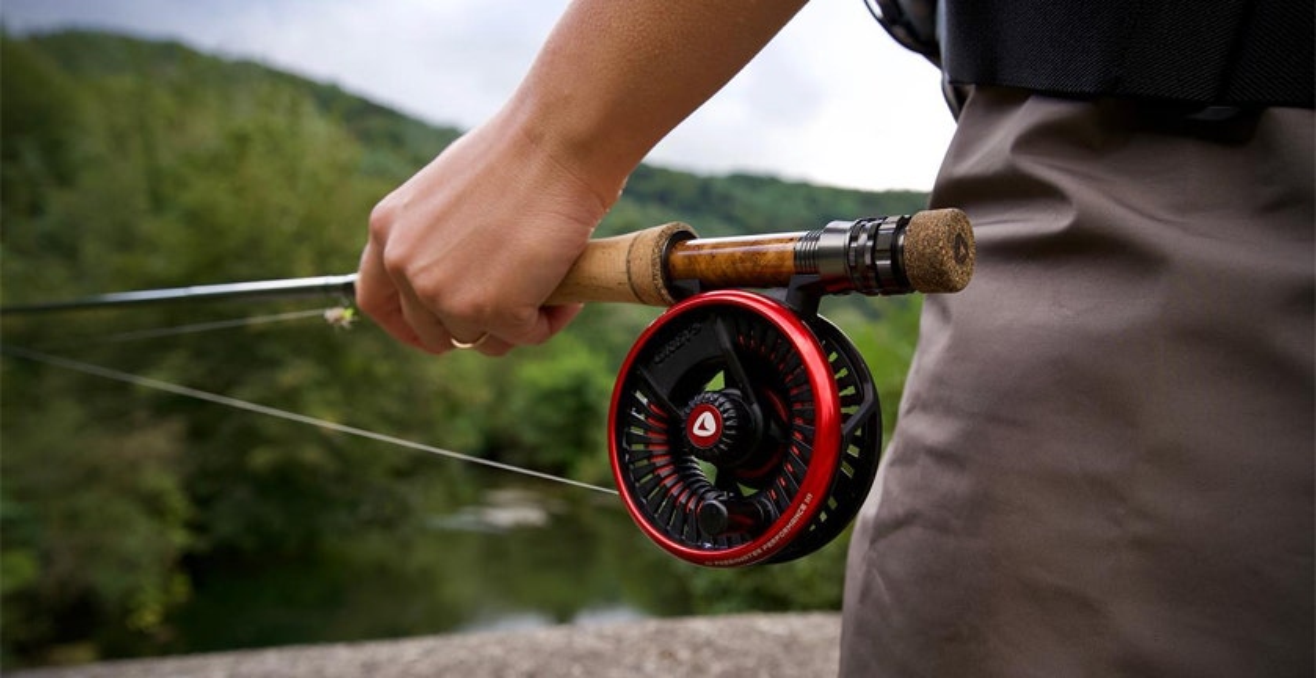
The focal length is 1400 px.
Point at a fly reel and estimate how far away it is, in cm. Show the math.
Position in the image: (755, 377)
Edge pixels: (658, 543), (858, 220)
Span in pixels = √((858 - 658)² + (543 - 220)²) = 380 px
Physical span ≈ 13.0 cm
Distance from the camera = focal length × physical span / span in pixels = 1400 × 13.0 / 380 = 47.9 cm
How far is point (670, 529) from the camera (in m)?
0.494
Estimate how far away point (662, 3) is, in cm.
47.2
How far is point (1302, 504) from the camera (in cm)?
39.9
